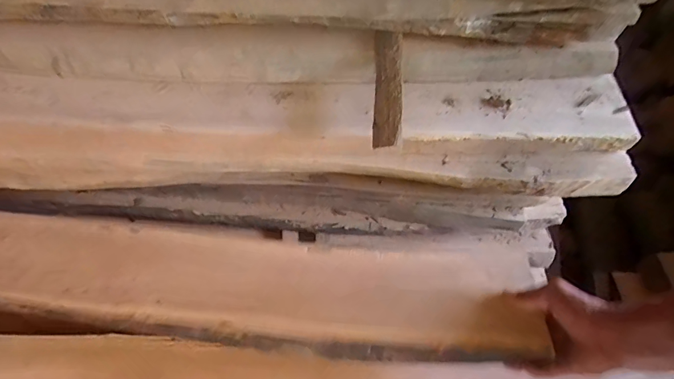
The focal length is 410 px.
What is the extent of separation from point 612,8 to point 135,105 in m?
0.718

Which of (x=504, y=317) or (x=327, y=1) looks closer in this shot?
(x=504, y=317)

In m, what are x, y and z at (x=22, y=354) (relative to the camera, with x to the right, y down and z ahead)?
(-0.472, 0.248, 0.612)

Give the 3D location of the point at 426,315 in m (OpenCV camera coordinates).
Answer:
(0.111, 0.156, 0.504)

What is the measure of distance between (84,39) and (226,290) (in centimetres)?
49.4

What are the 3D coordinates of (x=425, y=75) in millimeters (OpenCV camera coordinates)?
(150, -194, 693)

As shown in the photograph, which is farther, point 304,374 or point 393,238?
point 393,238

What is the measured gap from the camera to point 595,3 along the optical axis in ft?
1.789

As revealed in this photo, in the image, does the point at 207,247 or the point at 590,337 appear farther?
the point at 207,247

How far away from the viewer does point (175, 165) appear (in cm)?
68.9

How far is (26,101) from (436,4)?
0.663 meters

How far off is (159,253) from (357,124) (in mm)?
366

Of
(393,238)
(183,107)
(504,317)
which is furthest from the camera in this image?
(393,238)

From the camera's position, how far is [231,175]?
72.6 cm

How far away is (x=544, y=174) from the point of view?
0.656 m

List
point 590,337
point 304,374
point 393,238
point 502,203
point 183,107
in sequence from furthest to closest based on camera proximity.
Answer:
point 393,238
point 502,203
point 183,107
point 304,374
point 590,337

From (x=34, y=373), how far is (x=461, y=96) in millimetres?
777

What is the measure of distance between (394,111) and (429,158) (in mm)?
120

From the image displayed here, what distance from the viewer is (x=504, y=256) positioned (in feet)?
1.835

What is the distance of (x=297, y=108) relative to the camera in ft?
2.198

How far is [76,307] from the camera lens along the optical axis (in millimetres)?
561

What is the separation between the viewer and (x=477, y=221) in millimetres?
792

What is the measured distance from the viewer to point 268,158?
0.674m
